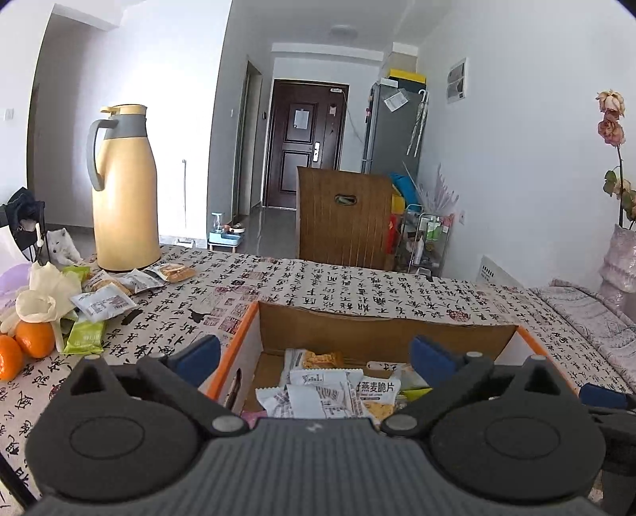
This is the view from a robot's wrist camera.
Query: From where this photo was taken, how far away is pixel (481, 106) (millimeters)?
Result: 1473 mm.
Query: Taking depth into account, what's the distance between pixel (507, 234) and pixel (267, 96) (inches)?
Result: 156.9 in.
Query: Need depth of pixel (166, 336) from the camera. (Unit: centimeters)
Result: 33.5 cm.
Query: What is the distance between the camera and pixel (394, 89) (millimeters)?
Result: 2548 mm.
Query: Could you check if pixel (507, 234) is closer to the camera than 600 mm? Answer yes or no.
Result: No.
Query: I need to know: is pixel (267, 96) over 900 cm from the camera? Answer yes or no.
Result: No.
